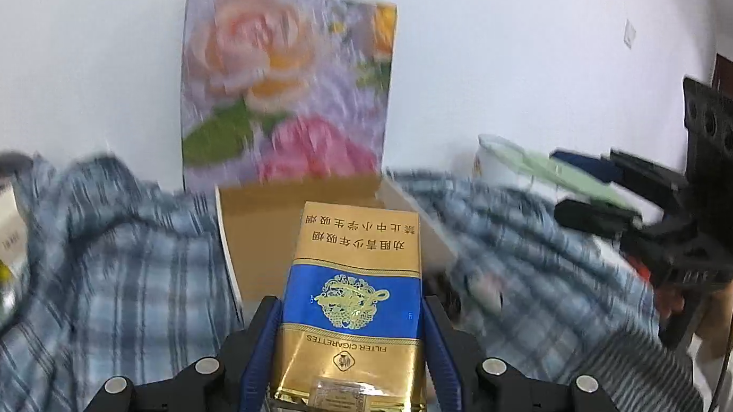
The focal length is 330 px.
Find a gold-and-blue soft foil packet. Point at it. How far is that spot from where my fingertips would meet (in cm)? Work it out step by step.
Where the fingertips would meet: pixel (350, 304), depth ~ 13.1 cm
Gold-and-blue soft foil packet: pixel (349, 357), depth ~ 9.8 cm
Forward = object depth - fingertip depth = 9.8 - 13.1 = -3.3 cm
Right of the fingertips ~ 0.0 cm
Down from the fingertips ~ 1.0 cm
Straight-line distance = sqrt(forward**2 + right**2 + down**2) = sqrt((-3.3)**2 + 0.0**2 + 1.0**2) = 3.4 cm
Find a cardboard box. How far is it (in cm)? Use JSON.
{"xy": [258, 216], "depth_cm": 40.1}
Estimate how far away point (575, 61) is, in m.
0.640
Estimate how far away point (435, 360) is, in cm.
9.4
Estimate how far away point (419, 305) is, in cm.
11.3
